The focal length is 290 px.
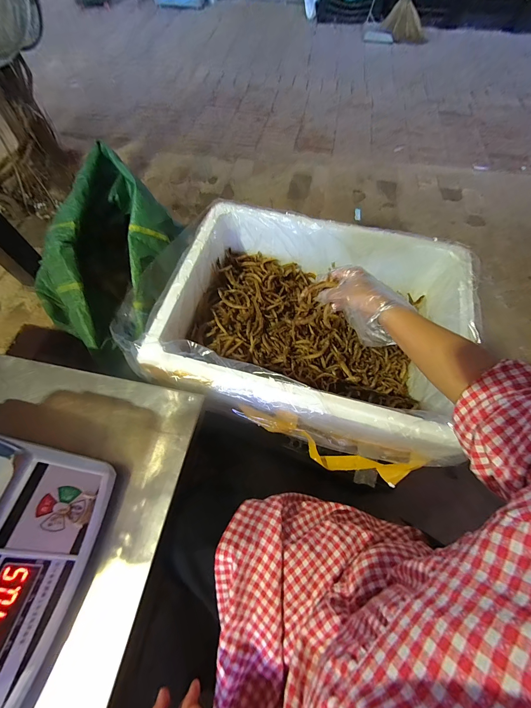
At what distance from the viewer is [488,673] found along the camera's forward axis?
0.152 m

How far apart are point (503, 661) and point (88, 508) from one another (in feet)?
1.377

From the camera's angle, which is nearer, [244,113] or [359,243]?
[359,243]

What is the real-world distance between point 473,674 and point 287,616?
29.2cm

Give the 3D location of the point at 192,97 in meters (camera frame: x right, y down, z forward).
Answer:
(-0.496, -1.751, 1.949)

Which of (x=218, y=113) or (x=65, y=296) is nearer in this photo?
(x=65, y=296)

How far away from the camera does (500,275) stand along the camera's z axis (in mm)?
1290

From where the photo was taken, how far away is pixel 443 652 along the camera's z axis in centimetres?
17.1

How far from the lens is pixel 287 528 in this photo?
0.427m

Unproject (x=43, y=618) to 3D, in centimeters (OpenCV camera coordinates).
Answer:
(-24.9, 29.7, 32.0)

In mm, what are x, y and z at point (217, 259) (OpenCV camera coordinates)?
(-120, -235, 708)

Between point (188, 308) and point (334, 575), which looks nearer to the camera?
point (334, 575)

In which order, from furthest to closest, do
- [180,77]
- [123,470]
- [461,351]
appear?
1. [180,77]
2. [123,470]
3. [461,351]

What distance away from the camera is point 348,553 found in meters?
0.402

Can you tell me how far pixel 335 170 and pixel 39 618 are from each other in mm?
2180

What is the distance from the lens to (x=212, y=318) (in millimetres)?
677

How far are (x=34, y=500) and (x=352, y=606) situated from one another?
1.308ft

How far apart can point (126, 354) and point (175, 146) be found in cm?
177.5

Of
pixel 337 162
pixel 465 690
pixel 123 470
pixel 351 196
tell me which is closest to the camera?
pixel 465 690

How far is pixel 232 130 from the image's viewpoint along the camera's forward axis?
185.3 centimetres

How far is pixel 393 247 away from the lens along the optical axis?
655 mm

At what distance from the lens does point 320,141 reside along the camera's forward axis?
2036 millimetres

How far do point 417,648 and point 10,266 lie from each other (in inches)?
60.37
